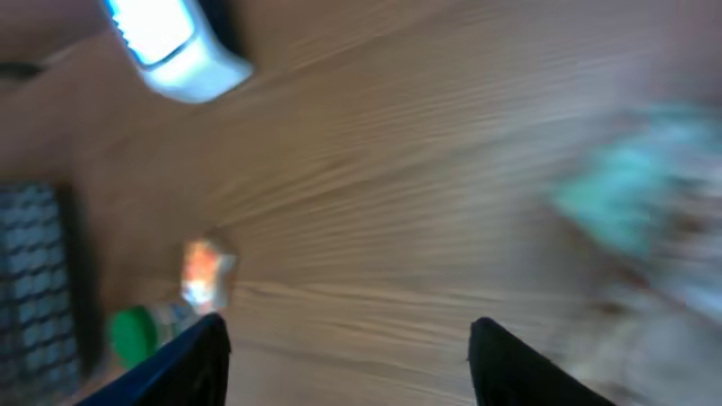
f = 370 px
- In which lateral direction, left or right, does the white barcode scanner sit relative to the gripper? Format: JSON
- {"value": "left"}
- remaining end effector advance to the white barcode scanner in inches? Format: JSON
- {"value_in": 11.8}
